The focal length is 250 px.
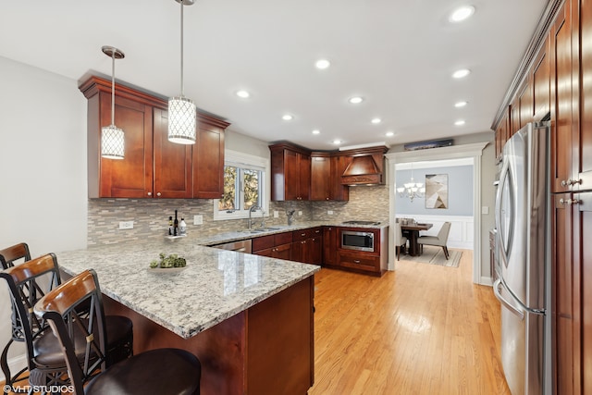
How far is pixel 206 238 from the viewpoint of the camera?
3131mm

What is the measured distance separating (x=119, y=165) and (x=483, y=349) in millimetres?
3594

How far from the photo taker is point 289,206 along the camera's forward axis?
16.4 feet

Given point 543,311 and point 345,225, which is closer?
point 543,311

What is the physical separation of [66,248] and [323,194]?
394cm

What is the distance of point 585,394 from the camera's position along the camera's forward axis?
98 centimetres

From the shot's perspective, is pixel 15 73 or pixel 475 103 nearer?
pixel 15 73

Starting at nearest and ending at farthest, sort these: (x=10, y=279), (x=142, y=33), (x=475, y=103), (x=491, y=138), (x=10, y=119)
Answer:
(x=10, y=279) < (x=142, y=33) < (x=10, y=119) < (x=475, y=103) < (x=491, y=138)

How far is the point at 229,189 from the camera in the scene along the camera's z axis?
390cm

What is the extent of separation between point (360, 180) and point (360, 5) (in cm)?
357

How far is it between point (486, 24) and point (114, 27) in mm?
2261

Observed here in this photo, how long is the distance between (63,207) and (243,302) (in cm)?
209

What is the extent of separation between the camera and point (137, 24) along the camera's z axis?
151 cm

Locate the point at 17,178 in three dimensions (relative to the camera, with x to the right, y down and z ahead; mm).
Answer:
(-2138, -149, 1915)

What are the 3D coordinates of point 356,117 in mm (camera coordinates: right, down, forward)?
(771, -1024, 3178)

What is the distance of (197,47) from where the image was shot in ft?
5.71

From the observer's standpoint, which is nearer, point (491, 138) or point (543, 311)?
point (543, 311)

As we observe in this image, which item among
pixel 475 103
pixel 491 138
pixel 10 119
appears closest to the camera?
pixel 10 119

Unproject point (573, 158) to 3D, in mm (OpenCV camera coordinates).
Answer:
(1186, -166, 1065)

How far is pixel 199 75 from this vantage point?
213 cm

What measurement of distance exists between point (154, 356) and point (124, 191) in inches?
65.0

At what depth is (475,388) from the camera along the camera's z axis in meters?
1.74

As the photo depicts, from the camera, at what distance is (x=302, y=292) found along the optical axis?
62.1 inches
